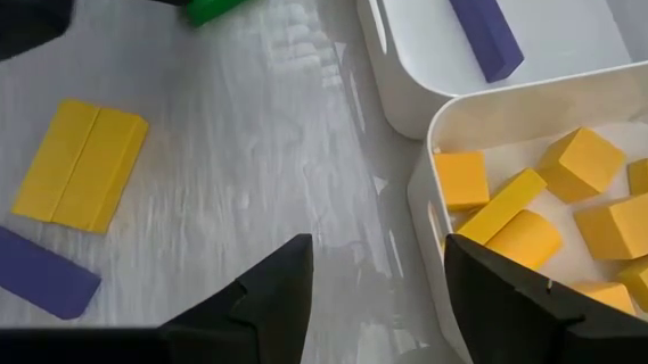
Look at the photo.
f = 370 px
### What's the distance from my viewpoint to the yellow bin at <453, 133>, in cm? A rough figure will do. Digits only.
20

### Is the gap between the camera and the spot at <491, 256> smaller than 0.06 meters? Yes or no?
No.

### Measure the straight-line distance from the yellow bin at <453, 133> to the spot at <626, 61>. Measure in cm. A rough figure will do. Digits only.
16

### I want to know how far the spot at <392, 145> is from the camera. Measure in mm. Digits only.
241

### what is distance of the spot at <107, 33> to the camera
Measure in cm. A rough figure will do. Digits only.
26

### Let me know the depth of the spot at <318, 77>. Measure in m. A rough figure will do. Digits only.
0.25

